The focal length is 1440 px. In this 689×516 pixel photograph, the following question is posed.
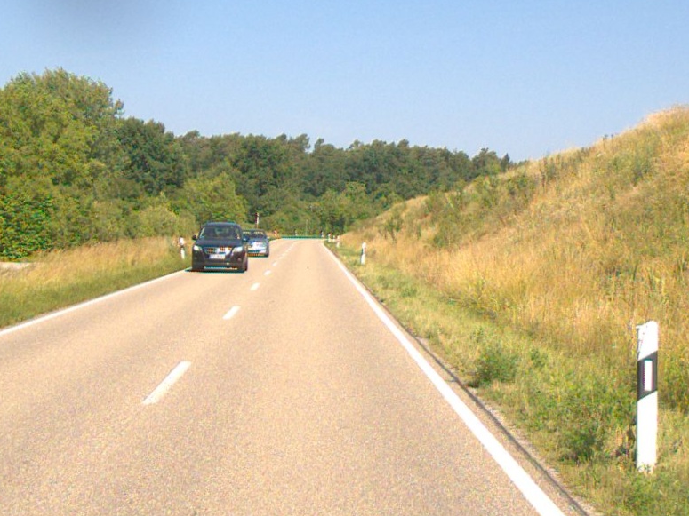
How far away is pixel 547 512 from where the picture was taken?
7902 mm

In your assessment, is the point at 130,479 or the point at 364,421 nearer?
the point at 130,479

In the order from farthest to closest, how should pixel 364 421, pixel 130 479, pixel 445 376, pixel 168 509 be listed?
pixel 445 376, pixel 364 421, pixel 130 479, pixel 168 509

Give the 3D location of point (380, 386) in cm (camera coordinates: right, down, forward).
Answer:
(34, 119, 1389)

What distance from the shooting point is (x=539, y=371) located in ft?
47.2

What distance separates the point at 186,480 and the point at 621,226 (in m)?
21.7

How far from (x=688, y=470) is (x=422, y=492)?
5.66ft

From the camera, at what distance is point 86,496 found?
319 inches

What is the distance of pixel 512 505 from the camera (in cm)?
797

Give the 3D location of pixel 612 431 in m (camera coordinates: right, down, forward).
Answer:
(1.90, 1.17, 10.22)

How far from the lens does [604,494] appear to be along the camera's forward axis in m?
8.37

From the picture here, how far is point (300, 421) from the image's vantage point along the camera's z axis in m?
11.4

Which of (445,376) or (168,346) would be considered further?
(168,346)

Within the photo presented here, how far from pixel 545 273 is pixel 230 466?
51.6ft

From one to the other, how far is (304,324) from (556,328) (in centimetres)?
406

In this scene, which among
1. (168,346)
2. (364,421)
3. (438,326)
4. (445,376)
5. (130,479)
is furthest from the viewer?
(438,326)

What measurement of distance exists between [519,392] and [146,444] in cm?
426

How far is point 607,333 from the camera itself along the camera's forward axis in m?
18.1

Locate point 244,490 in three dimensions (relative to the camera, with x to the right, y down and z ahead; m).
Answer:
(-0.58, 1.29, 8.36)

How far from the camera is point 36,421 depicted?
1104 cm

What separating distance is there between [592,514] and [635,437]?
1.61 meters

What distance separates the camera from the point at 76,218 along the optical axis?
77148mm

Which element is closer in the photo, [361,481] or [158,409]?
[361,481]
